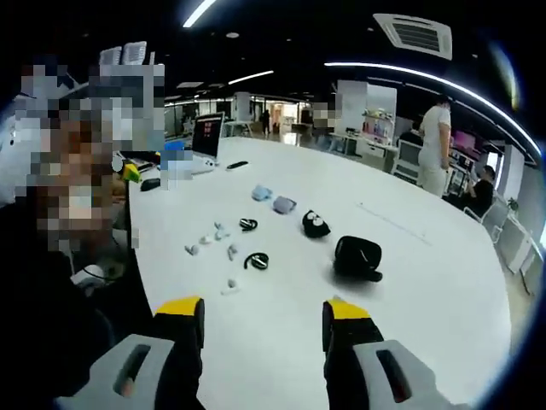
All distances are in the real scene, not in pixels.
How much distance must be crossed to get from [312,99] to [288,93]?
0.821 metres

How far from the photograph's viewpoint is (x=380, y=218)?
44.4 cm

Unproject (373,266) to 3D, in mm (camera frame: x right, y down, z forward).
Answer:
(194, 91, 278)

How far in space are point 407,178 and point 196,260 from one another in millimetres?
2708

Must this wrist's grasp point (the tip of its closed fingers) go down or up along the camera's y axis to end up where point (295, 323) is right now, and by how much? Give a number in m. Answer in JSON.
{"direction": "down", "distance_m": 0.091}

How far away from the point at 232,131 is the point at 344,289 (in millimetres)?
5958

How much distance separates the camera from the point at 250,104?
16.630 feet

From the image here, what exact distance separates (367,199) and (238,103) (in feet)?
19.256

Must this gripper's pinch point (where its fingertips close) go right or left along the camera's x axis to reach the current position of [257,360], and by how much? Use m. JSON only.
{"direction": "left", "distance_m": 0.023}

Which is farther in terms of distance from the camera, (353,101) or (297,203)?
(353,101)

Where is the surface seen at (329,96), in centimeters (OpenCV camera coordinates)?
(188.9, -356.3, 428.6)

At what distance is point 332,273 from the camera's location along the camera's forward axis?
28.9 cm

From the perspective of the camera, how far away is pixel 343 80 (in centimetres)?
370.1

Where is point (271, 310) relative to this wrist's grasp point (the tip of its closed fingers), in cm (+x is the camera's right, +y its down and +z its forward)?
(-0.4, 7.9, 10.5)

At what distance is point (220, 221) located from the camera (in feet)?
1.377

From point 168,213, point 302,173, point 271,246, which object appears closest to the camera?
point 271,246

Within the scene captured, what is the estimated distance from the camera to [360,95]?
357.0cm

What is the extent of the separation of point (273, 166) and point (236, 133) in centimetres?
529.6

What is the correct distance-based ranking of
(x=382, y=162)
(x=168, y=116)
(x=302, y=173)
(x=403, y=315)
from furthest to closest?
1. (x=168, y=116)
2. (x=382, y=162)
3. (x=302, y=173)
4. (x=403, y=315)

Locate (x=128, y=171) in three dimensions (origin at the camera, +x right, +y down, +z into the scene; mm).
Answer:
(-271, -88, 269)

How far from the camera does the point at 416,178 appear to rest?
1.796m

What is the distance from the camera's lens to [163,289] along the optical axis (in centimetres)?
24.7

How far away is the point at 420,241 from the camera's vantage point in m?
0.349

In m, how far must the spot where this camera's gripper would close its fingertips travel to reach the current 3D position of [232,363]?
0.138

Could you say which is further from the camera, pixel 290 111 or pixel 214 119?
pixel 290 111

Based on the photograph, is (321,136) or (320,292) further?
(321,136)

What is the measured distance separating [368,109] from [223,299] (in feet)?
13.910
